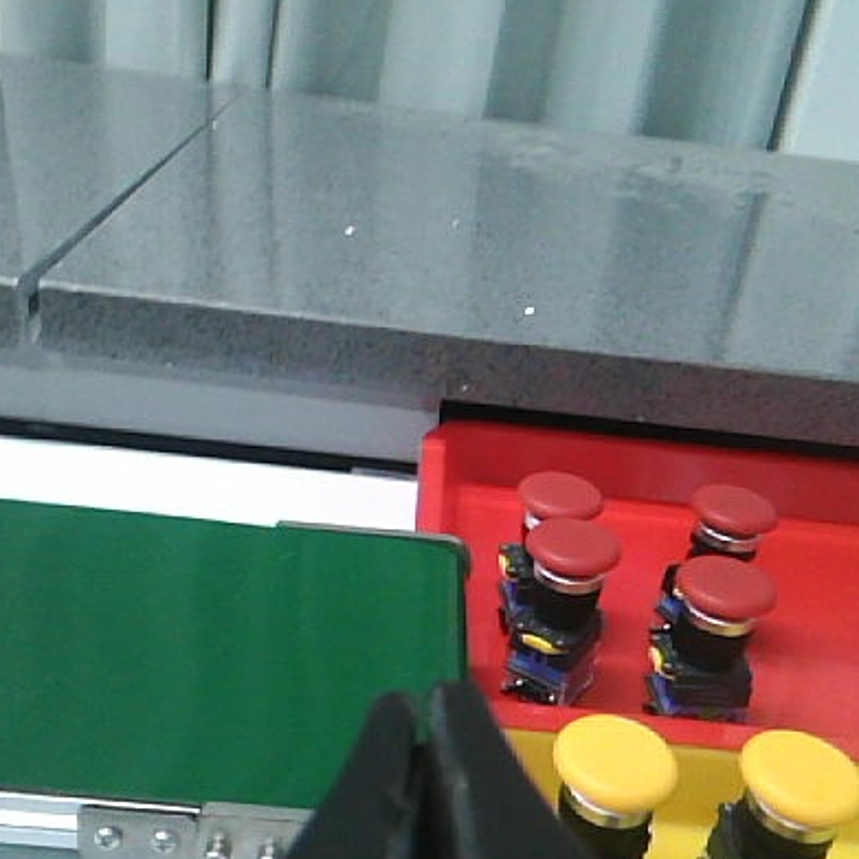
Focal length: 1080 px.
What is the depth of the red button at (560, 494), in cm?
47.8
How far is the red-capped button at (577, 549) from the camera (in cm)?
43.4
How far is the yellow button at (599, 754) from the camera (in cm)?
31.5
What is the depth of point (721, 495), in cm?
47.8
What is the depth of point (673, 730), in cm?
40.8
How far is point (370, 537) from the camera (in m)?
0.433
